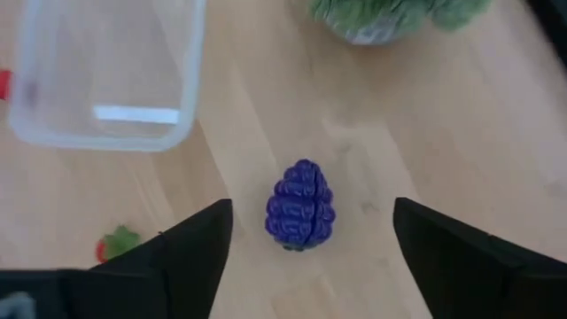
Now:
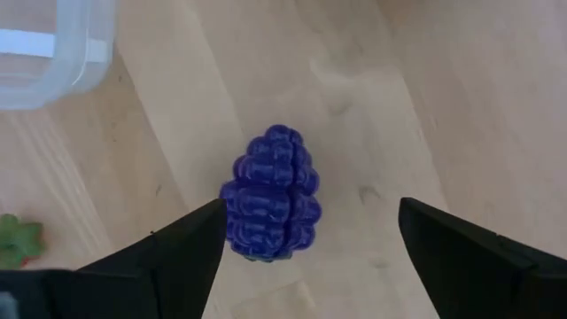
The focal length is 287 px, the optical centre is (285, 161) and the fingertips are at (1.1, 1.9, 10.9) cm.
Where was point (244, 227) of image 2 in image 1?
[285, 222]
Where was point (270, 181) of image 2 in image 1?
[301, 193]
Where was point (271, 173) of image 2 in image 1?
[301, 188]
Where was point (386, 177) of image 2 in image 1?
[380, 196]
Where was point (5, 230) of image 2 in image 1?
[120, 235]
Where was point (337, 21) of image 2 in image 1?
[338, 89]
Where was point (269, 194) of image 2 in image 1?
[301, 201]
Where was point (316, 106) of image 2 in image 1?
[327, 148]
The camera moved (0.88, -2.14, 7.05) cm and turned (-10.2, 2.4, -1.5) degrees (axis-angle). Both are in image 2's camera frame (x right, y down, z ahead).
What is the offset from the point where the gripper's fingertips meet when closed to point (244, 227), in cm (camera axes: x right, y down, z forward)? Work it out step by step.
In image 1: (285, 222)
Lens distortion: small
Corrected for the turn = (285, 222) rotated by (10.2, -2.4, 1.5) degrees = (272, 170)
Parallax in y = 170 - 227 = -57 px
Pixels from centre = 170 - 161 = 9 px
Depth = (focal length * move down - pixels from centre * move ahead) / parallax = (287 * (-2.14) - 9 * 7.05) / (-57) = (-614.18 - 63.45) / (-57) = -677.63 / (-57) = 11.9 cm
Right of the camera = (x - centre x) * depth / focal length = (244 - 285) * 11.9 / 287 = -1.7 cm
Down from the camera = (y - centre y) * depth / focal length = (227 - 161) * 11.9 / 287 = 2.7 cm
Offset = (right, down, depth) - fingertips = (-1.7, 2.7, 11.9) - (1.1, 1.9, 10.9) = (-2.8, 0.8, 1.0) cm
Between the fingers? maybe
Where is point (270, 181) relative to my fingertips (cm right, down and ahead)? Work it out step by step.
In image 1: (301, 193)
Lens distortion: small
Corrected for the turn = (301, 193) rotated by (10.2, -2.4, 1.5) degrees = (289, 142)
Parallax in y = 142 - 181 = -39 px
Pixels from centre = 142 - 161 = -19 px
Depth = (focal length * move down - pixels from centre * move ahead) / parallax = (287 * (-2.14) - (-19) * 7.05) / (-39) = (-614.18 - (-133.95)) / (-39) = -480.23 / (-39) = 12.3 cm
Right of the camera = (x - centre x) * depth / focal length = (270 - 285) * 12.3 / 287 = -0.6 cm
Down from the camera = (y - centre y) * depth / focal length = (181 - 161) * 12.3 / 287 = 0.9 cm
Offset = (right, down, depth) - fingertips = (-0.6, 0.9, 12.3) - (1.1, 1.9, 10.9) = (-1.7, -1.0, 1.4) cm
Between the fingers? no
